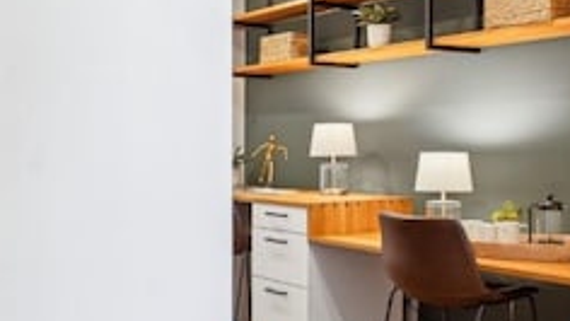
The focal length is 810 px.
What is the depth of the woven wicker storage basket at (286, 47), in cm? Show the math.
Endpoints: (258, 50), (307, 44)
Real size ≈ 30.3 cm
Apparent size = sqrt((307 - 258)^2 + (50 - 44)^2) = 49 px
Distance from the camera = focal length * real size / apparent size = 810 * 30.3 / 49 = 500.9 cm
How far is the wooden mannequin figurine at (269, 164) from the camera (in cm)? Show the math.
Endpoints: (276, 135), (257, 185)
Real size ≈ 37.3 cm
Apparent size = sqrt((276 - 257)^2 + (185 - 135)^2) = 53 px
Distance from the camera = focal length * real size / apparent size = 810 * 37.3 / 53 = 570.1 cm
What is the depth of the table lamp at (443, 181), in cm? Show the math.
Endpoints: (444, 150), (445, 217)
Real size ≈ 31.9 cm
Apparent size = sqrt((445 - 444)^2 + (217 - 150)^2) = 67 px
Distance from the camera = focal length * real size / apparent size = 810 * 31.9 / 67 = 385.7 cm
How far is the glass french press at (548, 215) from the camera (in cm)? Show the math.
Endpoints: (548, 193), (548, 242)
Real size ≈ 21.2 cm
Apparent size = 242 - 193 = 49 px
Distance from the camera = focal length * real size / apparent size = 810 * 21.2 / 49 = 350.4 cm
